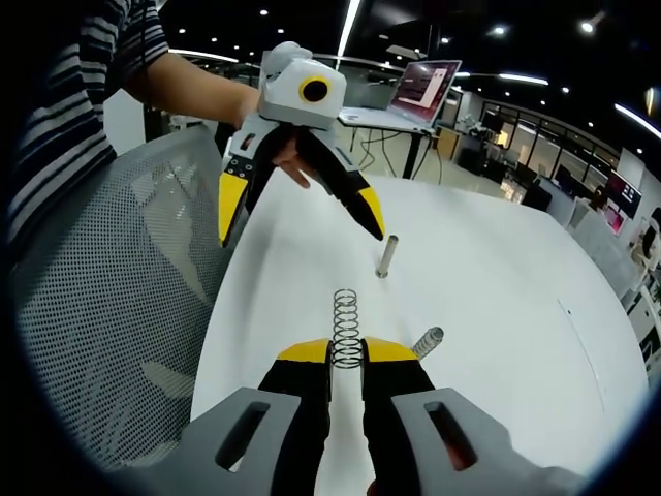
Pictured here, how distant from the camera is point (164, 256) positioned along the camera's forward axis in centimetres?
18.0

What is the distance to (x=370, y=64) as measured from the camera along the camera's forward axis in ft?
13.410

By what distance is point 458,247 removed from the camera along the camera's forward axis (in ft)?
1.151

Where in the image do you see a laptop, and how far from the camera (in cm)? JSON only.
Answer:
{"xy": [422, 88], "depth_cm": 52.9}

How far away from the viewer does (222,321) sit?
0.630 feet

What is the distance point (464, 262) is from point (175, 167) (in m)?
0.442

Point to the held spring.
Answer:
[347,323]

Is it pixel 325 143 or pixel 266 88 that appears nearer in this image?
pixel 266 88

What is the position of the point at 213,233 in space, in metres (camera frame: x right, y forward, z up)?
(-0.171, 0.263, 0.017)

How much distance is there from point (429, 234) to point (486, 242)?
0.147 m

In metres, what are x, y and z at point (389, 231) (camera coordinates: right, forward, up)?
(0.084, 0.358, 0.022)

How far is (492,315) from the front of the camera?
0.772 ft

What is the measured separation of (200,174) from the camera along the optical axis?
0.249 m

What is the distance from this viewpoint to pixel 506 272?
12.35 inches

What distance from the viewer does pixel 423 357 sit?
171mm

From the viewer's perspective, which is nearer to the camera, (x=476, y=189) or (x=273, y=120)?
(x=273, y=120)

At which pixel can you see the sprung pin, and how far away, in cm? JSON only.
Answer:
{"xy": [427, 340], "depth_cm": 15.7}

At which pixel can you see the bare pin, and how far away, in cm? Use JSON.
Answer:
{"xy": [385, 256], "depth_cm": 25.7}

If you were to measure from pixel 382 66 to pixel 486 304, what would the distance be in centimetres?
606.5

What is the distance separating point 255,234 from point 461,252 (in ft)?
1.112

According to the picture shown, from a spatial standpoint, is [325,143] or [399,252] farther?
[399,252]

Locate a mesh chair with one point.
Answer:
[114,279]
